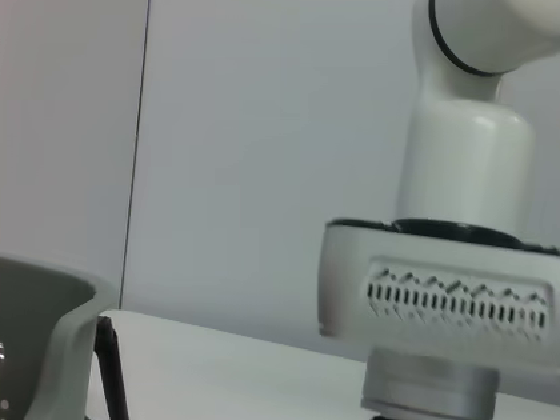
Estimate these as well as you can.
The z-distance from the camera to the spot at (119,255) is 96.5 centimeters.
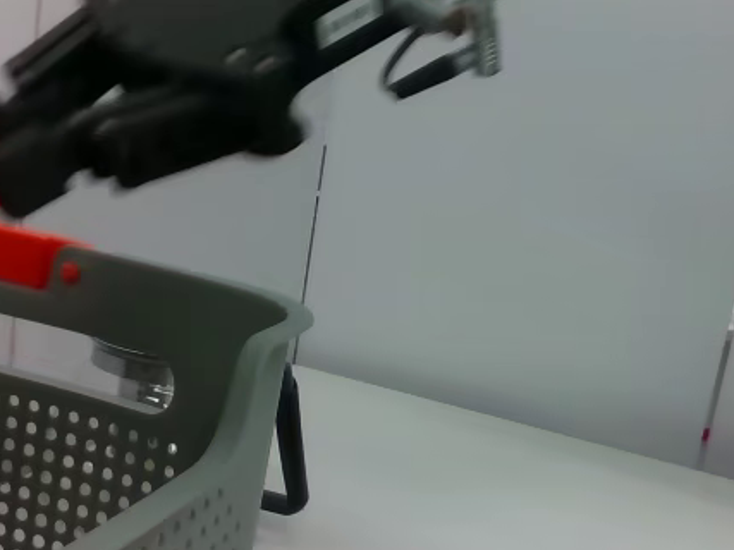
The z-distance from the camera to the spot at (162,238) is 77.4 centimeters.
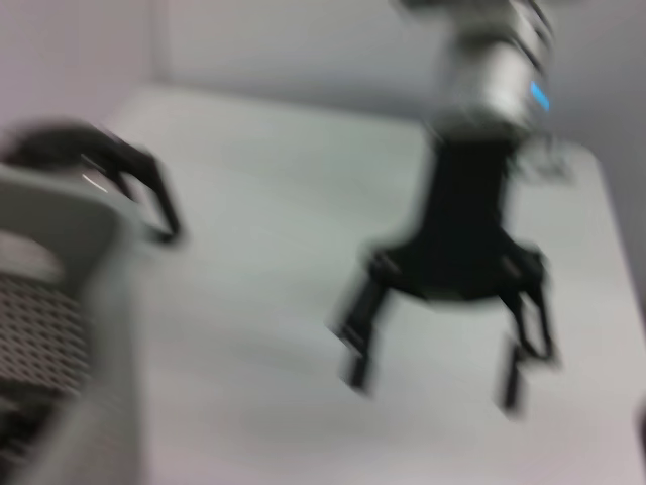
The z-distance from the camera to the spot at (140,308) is 50.1 centimeters.
